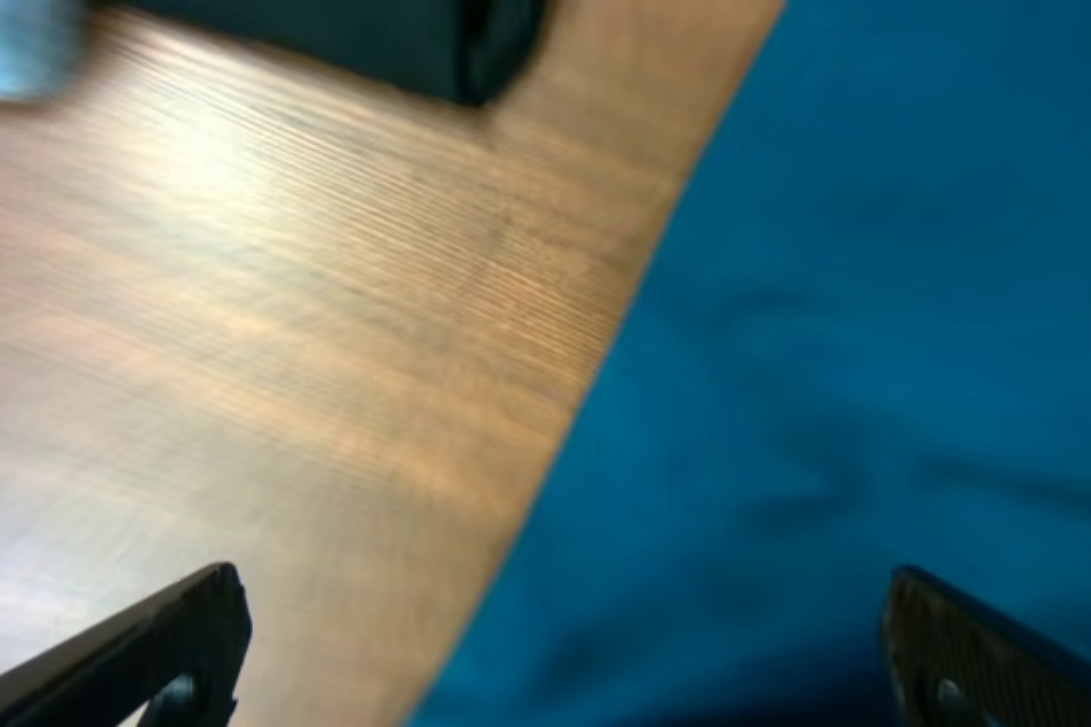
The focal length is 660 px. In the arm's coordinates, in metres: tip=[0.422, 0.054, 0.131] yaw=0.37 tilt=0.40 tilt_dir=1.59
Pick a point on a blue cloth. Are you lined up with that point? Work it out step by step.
Blue cloth: at (906, 384)
Spot straight below the gripper: (508, 427)
Error right in the image ≈ 0.155 m
Error up in the image ≈ 0.014 m
Image right, in the arm's axes = (cos(yaw), sin(yaw)) = (cos(0.37), sin(0.37)) = (0.932, 0.362)
Image up, in the arm's axes = (-sin(yaw), cos(yaw)) = (-0.362, 0.932)
Move = error right × image right + error up × image up = 0.155 × (0.932, 0.362) + 0.014 × (-0.362, 0.932) = (0.139, 0.069) m
Target = tip + move = (0.422, 0.054) + (0.139, 0.069) = (0.561, 0.123) m
Distance to move = √(0.139² + 0.069²) = 0.155 m
Lined up (within 0.02 m)? 0.155 ≥ 0.02, so no
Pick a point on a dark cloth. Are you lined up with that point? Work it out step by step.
Dark cloth: at (439, 47)
Spot straight below the gripper: (508, 427)
Error right in the image ≈ -0.022 m
Error up in the image ≈ 0.118 m
Image right, in the arm's axes = (cos(yaw), sin(yaw)) = (cos(0.37), sin(0.37)) = (0.932, 0.362)
Image up, in the arm's axes = (-sin(yaw), cos(yaw)) = (-0.362, 0.932)
Move = error right × image right + error up × image up = -0.022 × (0.932, 0.362) + 0.118 × (-0.362, 0.932) = (-0.063, 0.102) m
Target = tip + move = (0.422, 0.054) + (-0.063, 0.102) = (0.359, 0.156) m
Distance to move = √((-0.063)² + 0.102²) = 0.120 m
Lined up (within 0.02 m)? 0.120 ≥ 0.02, so no
